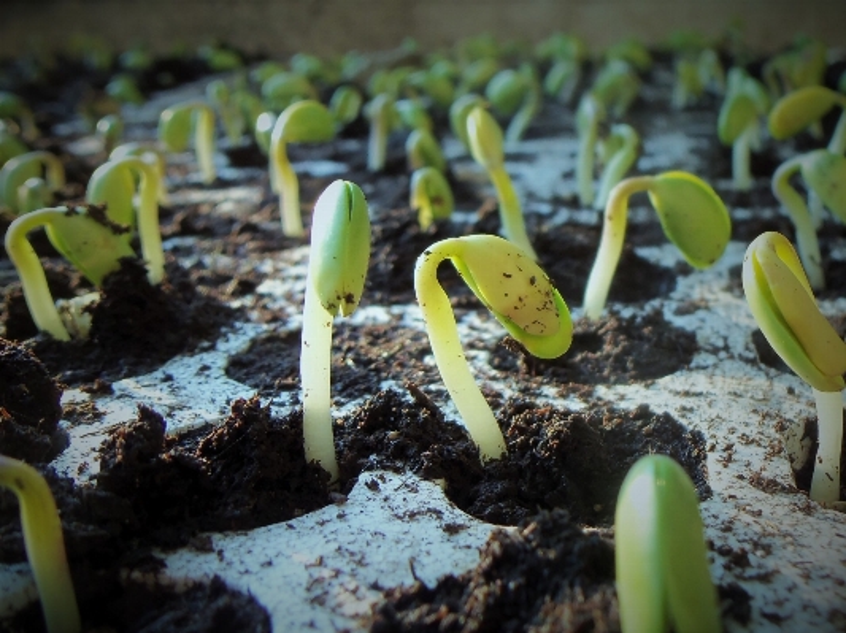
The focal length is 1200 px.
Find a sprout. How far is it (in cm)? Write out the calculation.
Pixel: (329, 302)
Edge pixels: (310, 460), (345, 181)
Size in the image = √((345 - 310)² + (460 - 181)²) = 281 px
Real size ≈ 3.9 cm
Distance from the camera = focal length × real size / size in the image = 1200 × 3.9 / 281 = 16.7 cm
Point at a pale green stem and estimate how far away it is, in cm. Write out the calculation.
Pixel: (454, 352)
Edge pixels: (424, 254), (488, 459)
Size in the image = √((488 - 424)² + (459 - 254)²) = 215 px
Real size ≈ 3.2 cm
Distance from the camera = focal length × real size / size in the image = 1200 × 3.2 / 215 = 17.9 cm
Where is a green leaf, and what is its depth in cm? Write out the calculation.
Pixel: (691, 216)
Edge pixels: (664, 173), (718, 259)
Size in the image = √((718 - 664)² + (259 - 173)²) = 102 px
Real size ≈ 1.7 cm
Distance from the camera = focal length × real size / size in the image = 1200 × 1.7 / 102 = 20.0 cm
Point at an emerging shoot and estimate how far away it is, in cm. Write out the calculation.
Pixel: (505, 303)
Edge pixels: (486, 460), (491, 235)
Size in the image = √((491 - 486)² + (460 - 235)²) = 225 px
Real size ≈ 3.2 cm
Distance from the camera = focal length × real size / size in the image = 1200 × 3.2 / 225 = 17.1 cm
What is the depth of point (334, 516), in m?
0.179
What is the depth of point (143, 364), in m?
0.228
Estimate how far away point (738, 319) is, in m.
0.246
